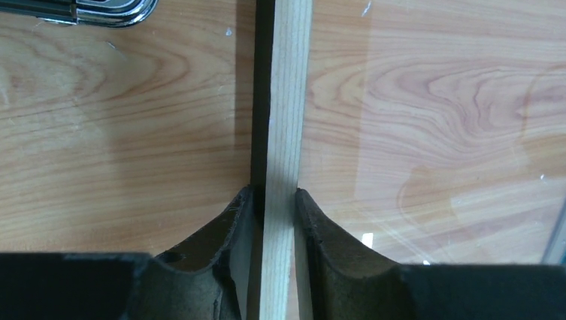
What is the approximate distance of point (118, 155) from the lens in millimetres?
126

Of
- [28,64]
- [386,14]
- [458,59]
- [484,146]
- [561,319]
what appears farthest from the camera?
[484,146]

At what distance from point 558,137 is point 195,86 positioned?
266mm

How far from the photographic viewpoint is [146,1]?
0.263 ft

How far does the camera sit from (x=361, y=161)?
6.92 inches

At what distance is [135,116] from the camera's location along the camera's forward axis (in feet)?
0.404

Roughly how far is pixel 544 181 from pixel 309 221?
0.251 metres

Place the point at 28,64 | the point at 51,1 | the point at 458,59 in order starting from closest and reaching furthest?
the point at 51,1 < the point at 28,64 < the point at 458,59

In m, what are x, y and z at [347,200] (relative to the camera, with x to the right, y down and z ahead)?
(0.036, 0.023, 0.182)

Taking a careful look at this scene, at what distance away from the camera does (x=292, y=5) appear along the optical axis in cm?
11.4

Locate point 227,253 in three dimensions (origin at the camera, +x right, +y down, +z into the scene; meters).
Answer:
(-0.013, 0.023, 0.078)

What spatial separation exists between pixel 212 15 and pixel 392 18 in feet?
0.280

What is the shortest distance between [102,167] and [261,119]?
0.215ft

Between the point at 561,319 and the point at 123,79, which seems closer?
the point at 561,319

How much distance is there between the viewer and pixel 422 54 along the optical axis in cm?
16.7

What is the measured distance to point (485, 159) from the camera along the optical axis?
21.8 cm

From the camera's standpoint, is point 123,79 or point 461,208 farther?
point 461,208

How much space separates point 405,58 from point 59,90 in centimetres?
15.2

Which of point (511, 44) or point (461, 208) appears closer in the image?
point (511, 44)

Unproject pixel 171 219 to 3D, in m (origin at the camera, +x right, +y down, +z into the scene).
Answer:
(-0.050, 0.027, 0.144)

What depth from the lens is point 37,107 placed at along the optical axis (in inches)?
4.32

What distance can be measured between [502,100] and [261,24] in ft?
0.549

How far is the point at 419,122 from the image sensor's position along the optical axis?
7.20 inches
